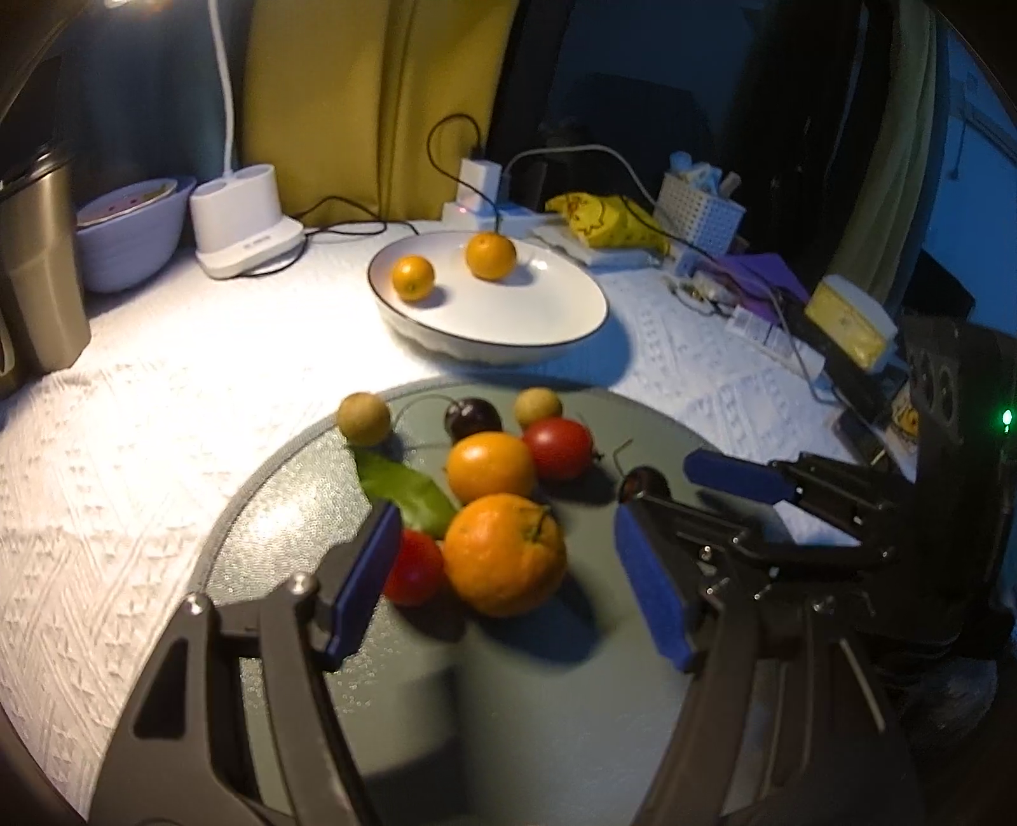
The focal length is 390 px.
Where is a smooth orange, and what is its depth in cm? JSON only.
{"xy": [506, 557], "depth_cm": 11.3}
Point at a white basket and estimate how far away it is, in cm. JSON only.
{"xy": [704, 219], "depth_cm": 42.1}
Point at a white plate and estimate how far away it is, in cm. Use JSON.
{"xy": [527, 316], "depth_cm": 28.7}
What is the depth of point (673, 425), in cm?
23.6
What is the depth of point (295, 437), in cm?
17.2
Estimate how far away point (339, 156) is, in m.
0.31
